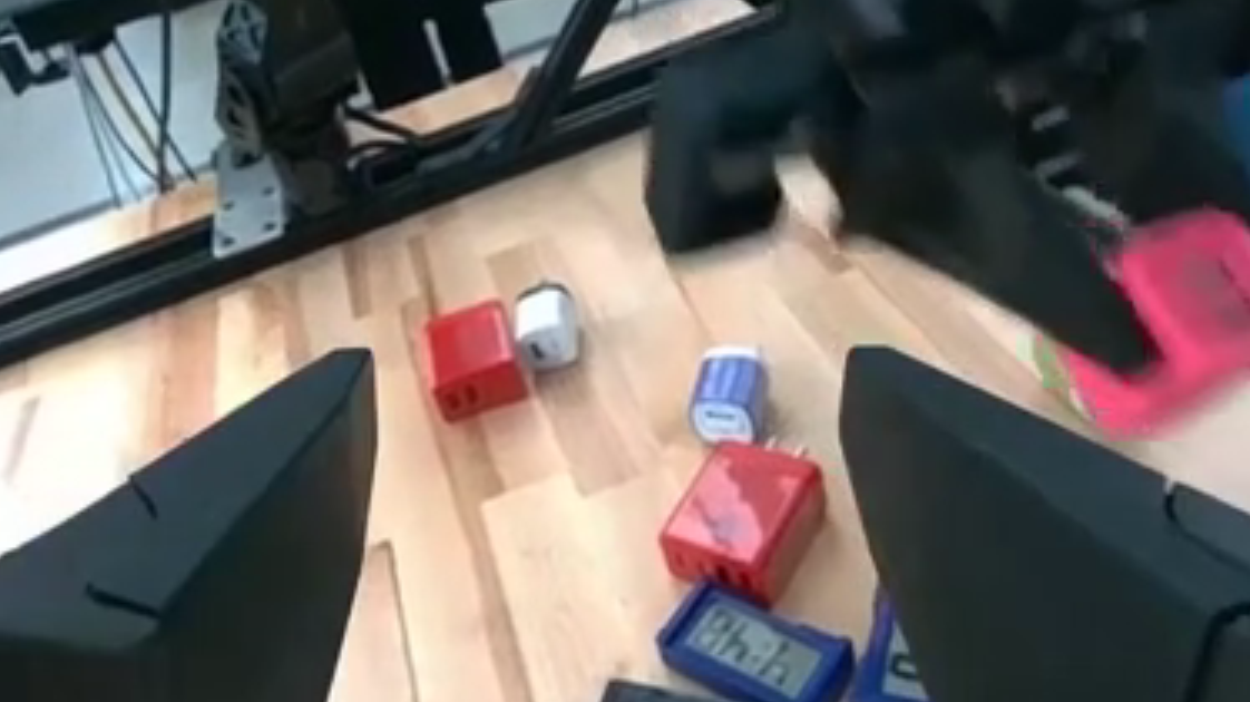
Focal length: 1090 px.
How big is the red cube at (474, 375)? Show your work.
Real size ≈ 5.5 cm
Endpoints: (458, 313), (484, 410)
Size in the image = √((484 - 458)² + (410 - 313)²) = 100 px
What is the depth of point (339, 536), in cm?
9.1
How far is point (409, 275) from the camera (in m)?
0.68
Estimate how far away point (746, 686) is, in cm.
37.2
